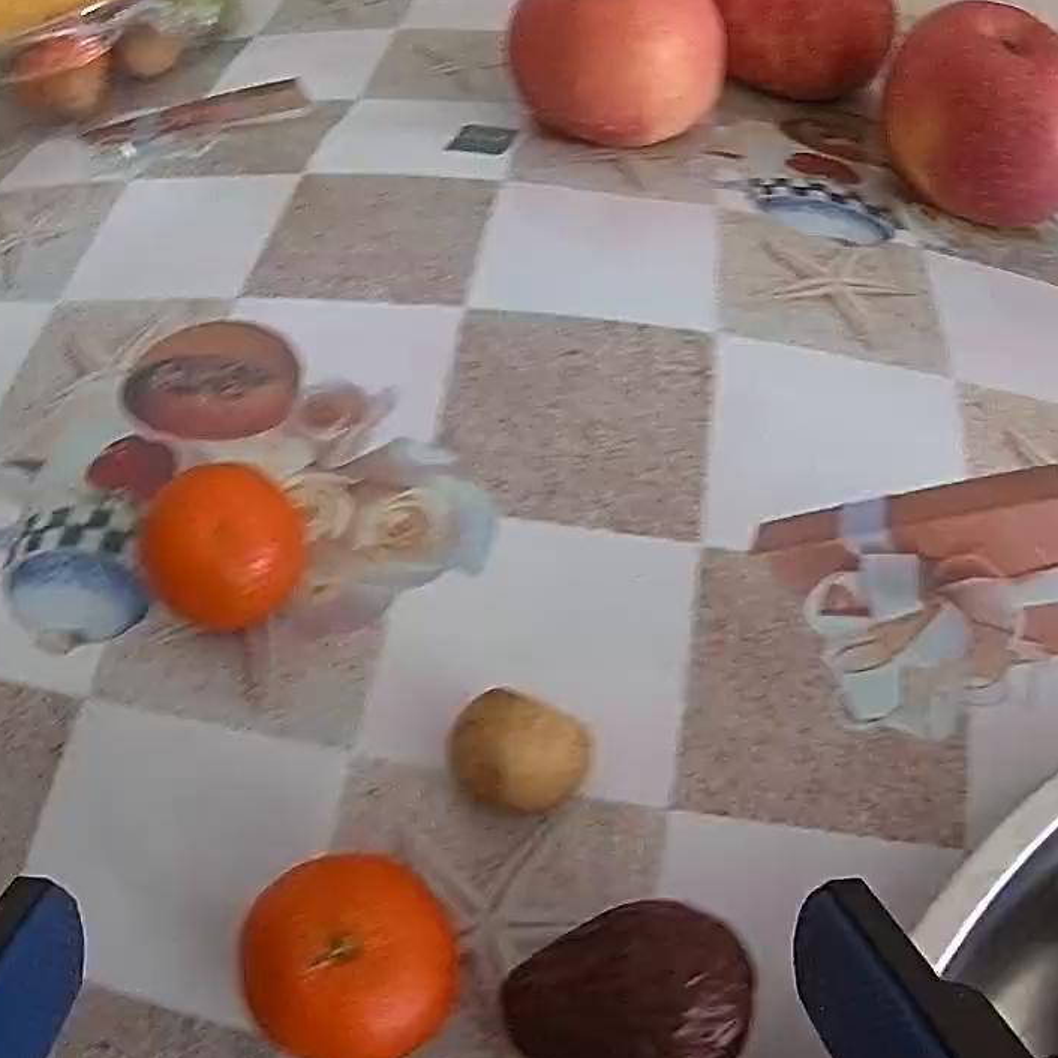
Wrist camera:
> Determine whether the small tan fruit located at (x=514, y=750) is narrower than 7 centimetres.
yep
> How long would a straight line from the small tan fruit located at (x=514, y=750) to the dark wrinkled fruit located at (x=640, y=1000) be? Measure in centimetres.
That's roughly 5.3 centimetres.
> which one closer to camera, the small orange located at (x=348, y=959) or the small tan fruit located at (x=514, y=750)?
That would be the small orange.
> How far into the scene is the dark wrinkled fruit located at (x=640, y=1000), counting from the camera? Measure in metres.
The dark wrinkled fruit located at (x=640, y=1000) sits about 0.142 metres away.
